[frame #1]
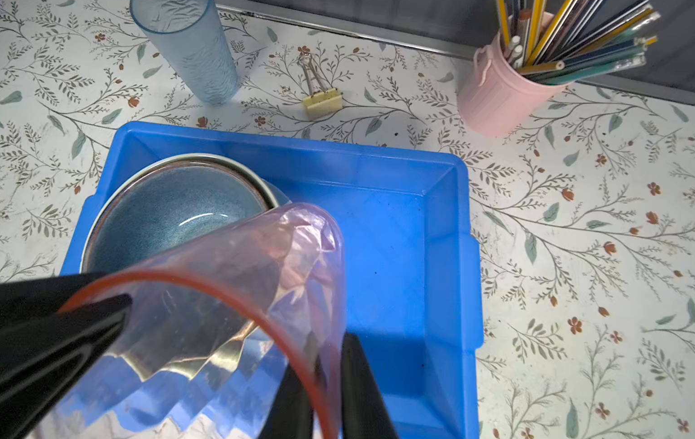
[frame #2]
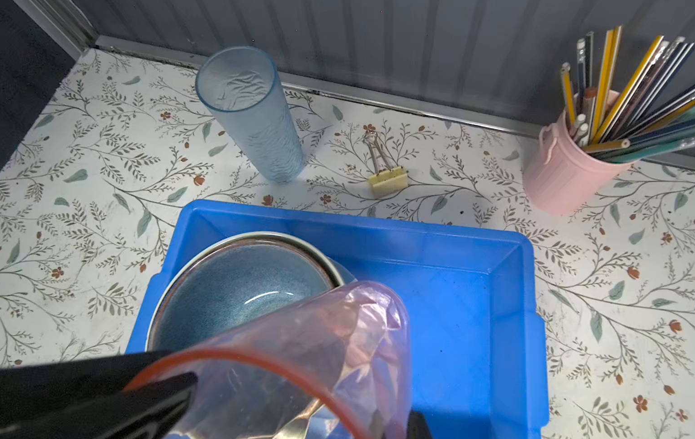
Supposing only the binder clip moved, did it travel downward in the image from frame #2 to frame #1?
no

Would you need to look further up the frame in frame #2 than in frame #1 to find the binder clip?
no

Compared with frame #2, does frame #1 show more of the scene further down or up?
down

